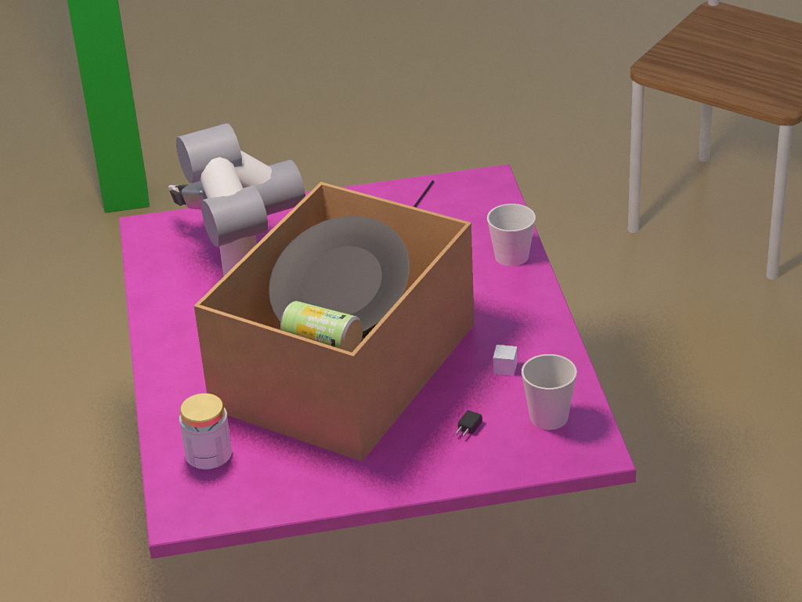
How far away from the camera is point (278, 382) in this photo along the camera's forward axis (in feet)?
9.701

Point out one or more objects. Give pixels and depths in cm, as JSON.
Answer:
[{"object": "cube", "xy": [505, 360], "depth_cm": 310.1}, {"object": "charger", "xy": [469, 422], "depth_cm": 299.8}]

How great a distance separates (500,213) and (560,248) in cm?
117.0

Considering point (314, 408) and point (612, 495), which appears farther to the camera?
point (612, 495)

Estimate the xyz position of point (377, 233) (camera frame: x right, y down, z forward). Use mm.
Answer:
(-39, -115, 3086)

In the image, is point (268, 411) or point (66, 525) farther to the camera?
point (66, 525)

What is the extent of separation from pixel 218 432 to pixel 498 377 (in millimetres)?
506

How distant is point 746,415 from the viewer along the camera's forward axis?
3996 mm

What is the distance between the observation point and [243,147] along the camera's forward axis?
4973mm

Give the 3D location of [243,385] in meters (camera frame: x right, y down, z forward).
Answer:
(-0.259, 0.139, 3.004)

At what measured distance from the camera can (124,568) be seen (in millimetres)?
3713

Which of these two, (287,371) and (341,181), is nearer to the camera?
(287,371)

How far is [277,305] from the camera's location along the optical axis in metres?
3.059

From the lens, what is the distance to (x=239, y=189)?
319.7 cm

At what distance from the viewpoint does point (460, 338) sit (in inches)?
125.74

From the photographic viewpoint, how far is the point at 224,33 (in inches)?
216.30

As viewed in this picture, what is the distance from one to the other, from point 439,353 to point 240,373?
14.14 inches

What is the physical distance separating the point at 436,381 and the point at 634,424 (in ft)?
3.255
